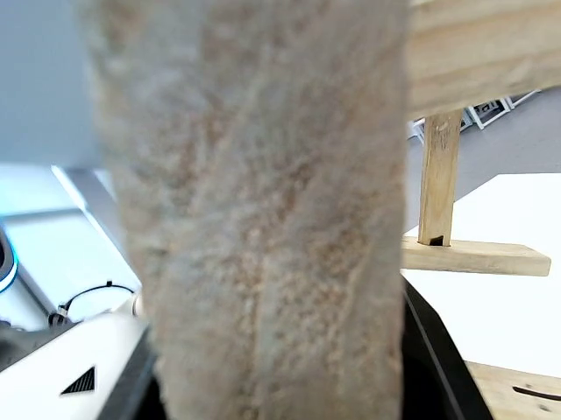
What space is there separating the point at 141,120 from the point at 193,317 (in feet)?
0.123

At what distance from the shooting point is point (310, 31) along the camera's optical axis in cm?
4.1

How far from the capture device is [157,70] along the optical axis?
0.144ft

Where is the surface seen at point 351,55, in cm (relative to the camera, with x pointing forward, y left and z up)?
(4.3, -1.0, 2.7)

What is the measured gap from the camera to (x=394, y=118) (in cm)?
4.6

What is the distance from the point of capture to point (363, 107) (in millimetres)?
45

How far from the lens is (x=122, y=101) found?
0.150 feet

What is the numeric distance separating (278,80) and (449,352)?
2.60 inches

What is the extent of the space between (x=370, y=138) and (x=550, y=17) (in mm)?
65

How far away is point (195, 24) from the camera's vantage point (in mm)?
41

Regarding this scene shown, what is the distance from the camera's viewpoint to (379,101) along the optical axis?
0.149 feet

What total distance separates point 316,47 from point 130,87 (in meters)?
0.032

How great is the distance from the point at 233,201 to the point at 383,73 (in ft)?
0.109

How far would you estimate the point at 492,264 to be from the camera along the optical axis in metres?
0.137

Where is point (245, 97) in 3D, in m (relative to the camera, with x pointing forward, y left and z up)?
(0.043, 0.007, 0.020)

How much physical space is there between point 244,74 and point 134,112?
0.067ft

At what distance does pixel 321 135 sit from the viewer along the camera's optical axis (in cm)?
4.6

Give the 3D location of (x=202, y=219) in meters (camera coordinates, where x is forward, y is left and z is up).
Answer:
(0.048, 0.016, 0.001)
